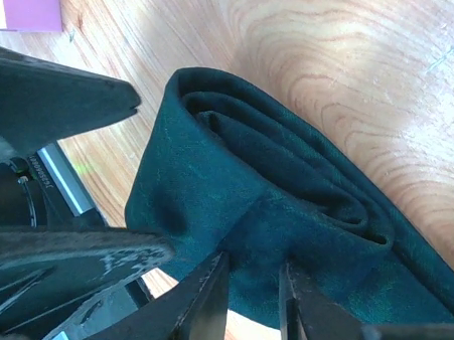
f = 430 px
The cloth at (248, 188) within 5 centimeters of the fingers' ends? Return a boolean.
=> True
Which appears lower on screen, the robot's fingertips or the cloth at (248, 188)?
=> The robot's fingertips
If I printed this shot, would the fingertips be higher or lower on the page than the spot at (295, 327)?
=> Higher
